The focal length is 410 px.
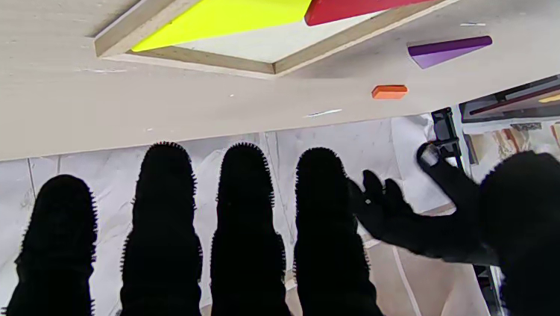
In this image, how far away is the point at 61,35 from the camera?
20.2 centimetres

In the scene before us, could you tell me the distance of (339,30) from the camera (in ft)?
0.946

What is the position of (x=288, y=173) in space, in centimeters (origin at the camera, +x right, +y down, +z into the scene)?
(1.5, 3.2, 85.7)

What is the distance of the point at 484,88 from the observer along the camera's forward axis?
81.0cm

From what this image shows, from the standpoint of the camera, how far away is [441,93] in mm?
746

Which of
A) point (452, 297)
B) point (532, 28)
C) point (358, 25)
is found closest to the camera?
point (358, 25)

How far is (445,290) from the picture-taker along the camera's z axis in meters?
1.097

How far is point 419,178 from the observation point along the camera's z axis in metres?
1.180

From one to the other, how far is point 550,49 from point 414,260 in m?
0.629

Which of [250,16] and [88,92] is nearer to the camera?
[250,16]

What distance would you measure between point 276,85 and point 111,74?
0.592 ft

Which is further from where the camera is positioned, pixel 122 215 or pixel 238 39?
pixel 122 215

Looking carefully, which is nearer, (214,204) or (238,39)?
(238,39)

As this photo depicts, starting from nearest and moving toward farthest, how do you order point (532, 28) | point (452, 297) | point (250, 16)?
1. point (250, 16)
2. point (532, 28)
3. point (452, 297)

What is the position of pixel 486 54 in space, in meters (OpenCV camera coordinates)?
(0.242, -0.123, 0.492)

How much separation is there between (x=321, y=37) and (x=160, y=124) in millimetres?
238

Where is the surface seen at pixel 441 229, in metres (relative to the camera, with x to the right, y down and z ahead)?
(0.138, 0.061, 0.365)

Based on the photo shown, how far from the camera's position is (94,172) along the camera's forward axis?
0.582 m

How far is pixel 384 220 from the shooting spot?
0.385m

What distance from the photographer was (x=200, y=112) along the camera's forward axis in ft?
1.490

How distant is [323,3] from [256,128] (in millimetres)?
439

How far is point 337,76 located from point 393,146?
731mm

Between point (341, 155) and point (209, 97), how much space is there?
0.623 metres
